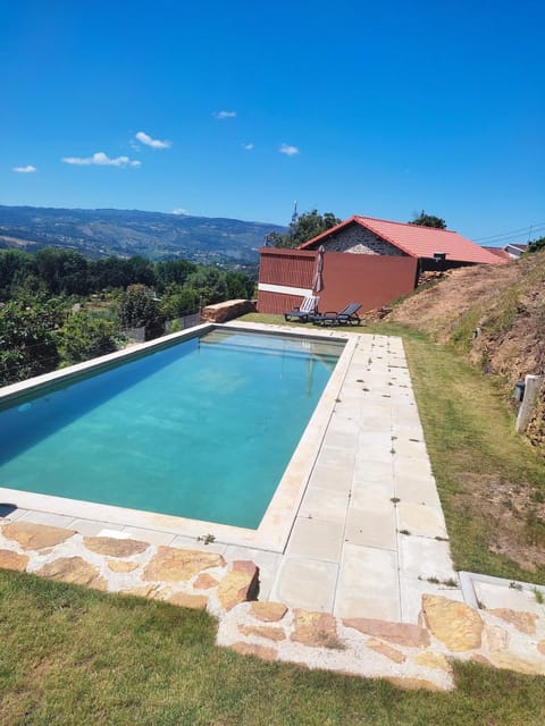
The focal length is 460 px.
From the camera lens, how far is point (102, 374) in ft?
34.1

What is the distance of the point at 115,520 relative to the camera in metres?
4.57

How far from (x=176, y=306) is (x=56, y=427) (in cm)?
1327

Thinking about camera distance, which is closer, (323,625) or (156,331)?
(323,625)

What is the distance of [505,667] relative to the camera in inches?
113

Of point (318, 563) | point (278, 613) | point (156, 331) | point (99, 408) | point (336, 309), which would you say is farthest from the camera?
point (336, 309)

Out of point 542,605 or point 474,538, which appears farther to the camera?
point 474,538

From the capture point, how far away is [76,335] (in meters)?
11.5

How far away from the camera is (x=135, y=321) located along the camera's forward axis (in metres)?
15.3

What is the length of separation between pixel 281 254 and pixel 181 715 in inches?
767

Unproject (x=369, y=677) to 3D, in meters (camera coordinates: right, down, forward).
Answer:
(0.58, 1.87, 2.76)

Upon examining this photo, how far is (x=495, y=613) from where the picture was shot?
3.32 m

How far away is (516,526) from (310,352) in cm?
996

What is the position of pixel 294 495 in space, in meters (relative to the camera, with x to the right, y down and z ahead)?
(0.25, 1.49, 5.21)

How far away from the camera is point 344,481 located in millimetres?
5586

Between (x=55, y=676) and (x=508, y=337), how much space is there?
1119 centimetres

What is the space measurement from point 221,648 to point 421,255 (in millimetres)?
20890

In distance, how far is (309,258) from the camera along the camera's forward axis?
66.5 feet

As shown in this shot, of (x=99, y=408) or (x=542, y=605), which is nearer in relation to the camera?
(x=542, y=605)

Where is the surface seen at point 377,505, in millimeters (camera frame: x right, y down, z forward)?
(1153, 1564, 5090)

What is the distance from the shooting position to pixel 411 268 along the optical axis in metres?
19.9

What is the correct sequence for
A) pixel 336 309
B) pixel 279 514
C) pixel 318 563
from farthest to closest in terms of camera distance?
1. pixel 336 309
2. pixel 279 514
3. pixel 318 563

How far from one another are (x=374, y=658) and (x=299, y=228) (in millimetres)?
54162
